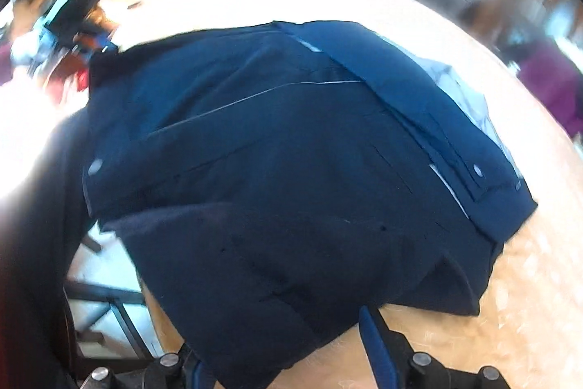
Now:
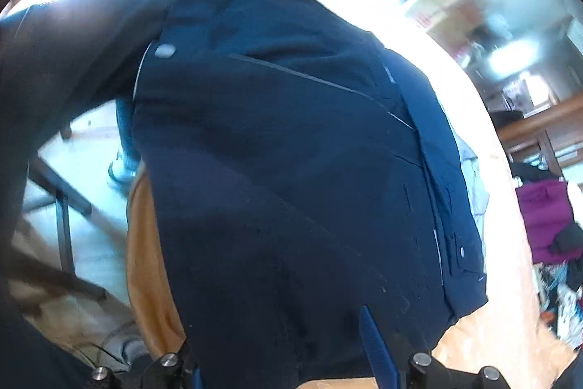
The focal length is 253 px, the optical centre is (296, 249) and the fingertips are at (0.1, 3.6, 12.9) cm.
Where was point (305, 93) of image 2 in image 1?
[224, 126]
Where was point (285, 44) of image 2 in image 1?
[189, 93]
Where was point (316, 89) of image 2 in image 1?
[229, 113]
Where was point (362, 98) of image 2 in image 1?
[282, 90]
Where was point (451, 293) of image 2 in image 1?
[483, 221]
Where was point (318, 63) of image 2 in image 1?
[224, 88]
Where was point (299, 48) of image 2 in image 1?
[205, 87]
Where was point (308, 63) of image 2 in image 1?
[215, 95]
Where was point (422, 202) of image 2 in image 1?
[401, 145]
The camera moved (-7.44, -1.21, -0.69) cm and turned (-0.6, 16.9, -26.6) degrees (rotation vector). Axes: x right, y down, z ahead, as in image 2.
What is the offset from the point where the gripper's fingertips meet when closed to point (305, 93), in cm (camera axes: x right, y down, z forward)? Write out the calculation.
In image 1: (224, 126)
Lens distortion: noticeable, but triangulation still works here
With the camera's turn undone = (224, 126) rotated by (0.6, -16.9, 26.6) degrees = (211, 71)
Parallax in x = 211 − 305 = -94 px
Pixels from centre = 211 − 296 = -85 px
Depth = (focal length × move right − pixels from centre × move ahead) ÷ parallax = (253 × (-7.44) − (-85) × (-0.69)) ÷ (-94) = (-1882.32 − 58.65) ÷ (-94) = -1940.97 ÷ (-94) = 20.6 cm
Right of the camera ≈ 0.8 cm
Down from the camera ≈ -14.7 cm
Offset = (right, down, depth) − fingertips = (0.8, -14.7, 20.6) − (0.1, 3.6, 12.9) = (0.7, -18.3, 7.7) cm
Would closing now pinch that exact spot? no
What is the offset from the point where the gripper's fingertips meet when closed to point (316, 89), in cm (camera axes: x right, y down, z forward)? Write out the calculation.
In image 1: (229, 113)
Lens distortion: noticeable, but triangulation still works here
With the camera's turn undone = (229, 113) rotated by (0.6, -16.9, 26.6) degrees = (222, 62)
Parallax in x = 222 − 316 = -94 px
Pixels from centre = 222 − 296 = -74 px
Depth = (focal length × move right − pixels from centre × move ahead) ÷ parallax = (253 × (-7.44) − (-74) × (-0.69)) ÷ (-94) = (-1882.32 − 51.06) ÷ (-94) = -1933.38 ÷ (-94) = 20.6 cm
Right of the camera ≈ 1.9 cm
Down from the camera ≈ -15.3 cm
Offset = (right, down, depth) − fingertips = (1.9, -15.3, 20.6) − (0.1, 3.6, 12.9) = (1.8, -18.9, 7.7) cm
Would closing now pinch that exact spot? no
